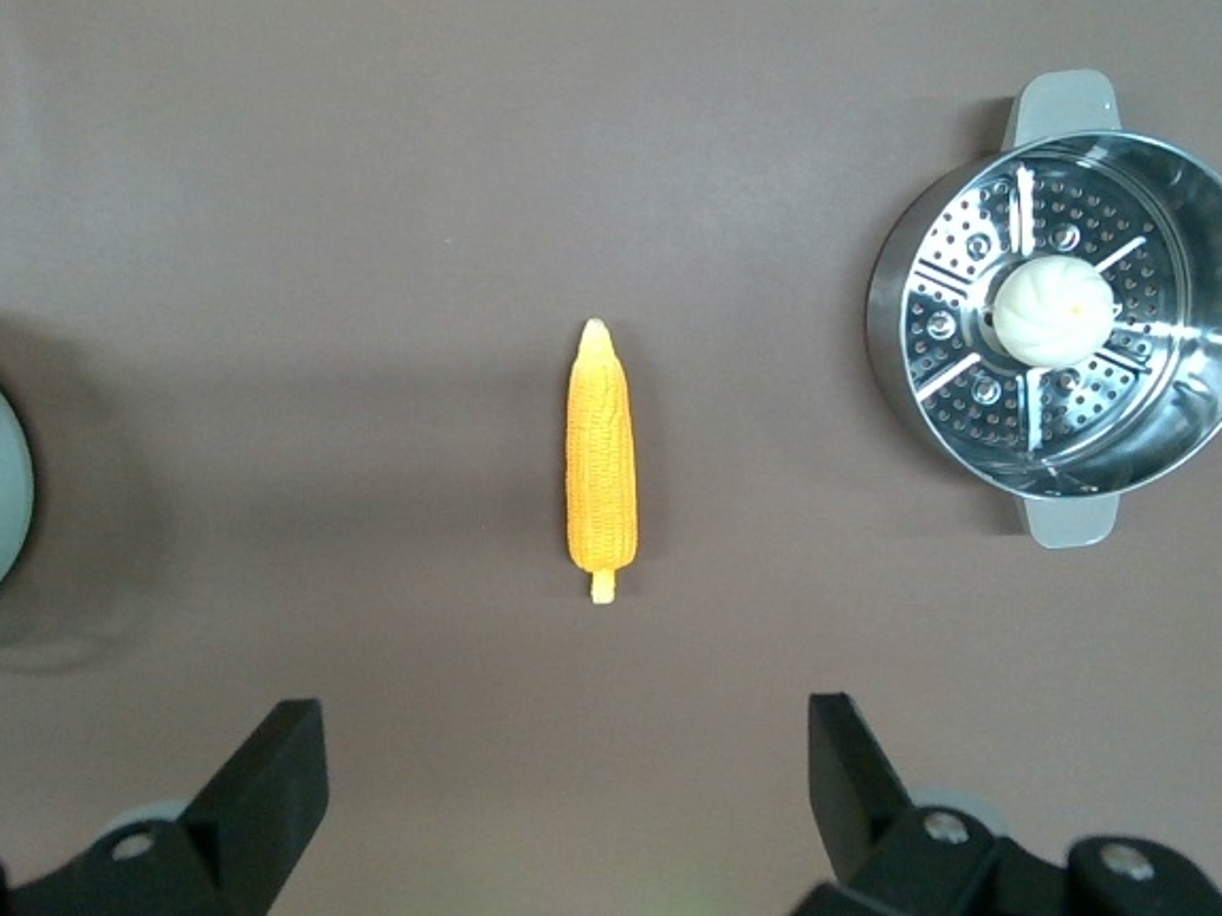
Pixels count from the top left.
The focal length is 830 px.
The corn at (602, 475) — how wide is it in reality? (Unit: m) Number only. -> 0.048
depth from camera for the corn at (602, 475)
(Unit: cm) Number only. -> 57.7
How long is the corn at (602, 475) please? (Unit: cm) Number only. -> 20.8
